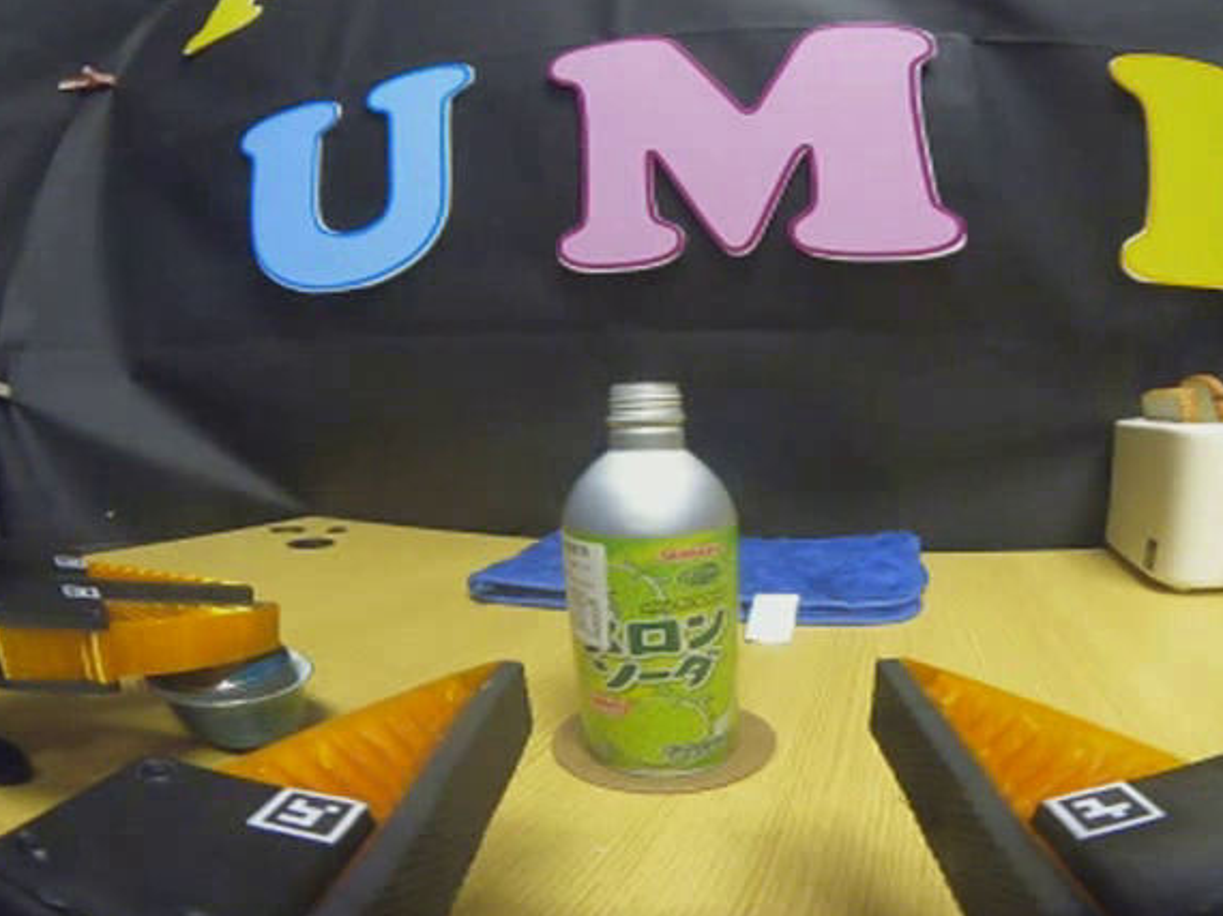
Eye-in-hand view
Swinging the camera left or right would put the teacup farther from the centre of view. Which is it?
Right
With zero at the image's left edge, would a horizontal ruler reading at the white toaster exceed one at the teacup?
Yes
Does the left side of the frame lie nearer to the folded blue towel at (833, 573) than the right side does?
No
